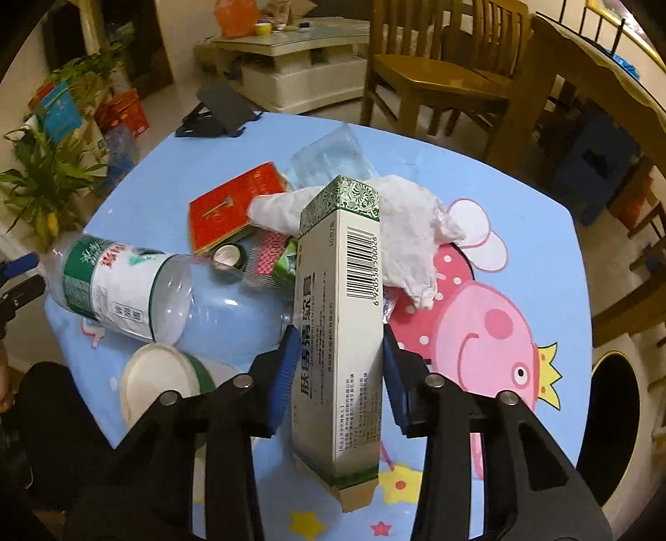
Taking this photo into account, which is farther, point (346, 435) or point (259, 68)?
point (259, 68)

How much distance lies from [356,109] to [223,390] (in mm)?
1495

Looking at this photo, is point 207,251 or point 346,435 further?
point 207,251

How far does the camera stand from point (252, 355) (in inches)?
6.44

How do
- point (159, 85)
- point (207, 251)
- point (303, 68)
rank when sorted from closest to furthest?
point (207, 251) < point (303, 68) < point (159, 85)

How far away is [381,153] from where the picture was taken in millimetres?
270

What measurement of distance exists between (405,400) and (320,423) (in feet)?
0.138

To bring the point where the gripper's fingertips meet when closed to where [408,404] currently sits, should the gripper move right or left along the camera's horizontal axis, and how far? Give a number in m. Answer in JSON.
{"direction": "right", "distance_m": 0.021}

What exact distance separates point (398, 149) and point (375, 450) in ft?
0.956

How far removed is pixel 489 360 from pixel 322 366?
0.138 m

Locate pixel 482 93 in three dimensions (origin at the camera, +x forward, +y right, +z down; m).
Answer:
(0.534, 0.430, -0.517)

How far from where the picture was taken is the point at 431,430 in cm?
6.0

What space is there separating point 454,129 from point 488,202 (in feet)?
4.157

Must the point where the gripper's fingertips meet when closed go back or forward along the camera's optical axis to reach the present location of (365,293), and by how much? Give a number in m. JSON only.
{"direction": "back", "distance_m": 0.022}

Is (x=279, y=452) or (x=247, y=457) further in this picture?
(x=279, y=452)

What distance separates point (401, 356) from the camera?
9.3cm

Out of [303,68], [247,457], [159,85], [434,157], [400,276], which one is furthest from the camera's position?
[159,85]

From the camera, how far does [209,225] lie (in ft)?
0.660

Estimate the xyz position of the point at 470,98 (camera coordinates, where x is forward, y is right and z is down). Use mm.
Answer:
(551, 392, -497)

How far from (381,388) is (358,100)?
1593 mm

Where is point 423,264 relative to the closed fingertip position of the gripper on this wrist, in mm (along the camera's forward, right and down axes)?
(29, 54, -39)

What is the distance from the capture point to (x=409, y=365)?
88mm

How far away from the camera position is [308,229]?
5.18 inches

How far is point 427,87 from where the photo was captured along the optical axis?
0.521 metres

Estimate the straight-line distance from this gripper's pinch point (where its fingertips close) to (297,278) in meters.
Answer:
0.038

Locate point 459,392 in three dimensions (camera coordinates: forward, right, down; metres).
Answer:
(0.069, 0.040, 0.040)

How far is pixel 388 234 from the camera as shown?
0.154 metres
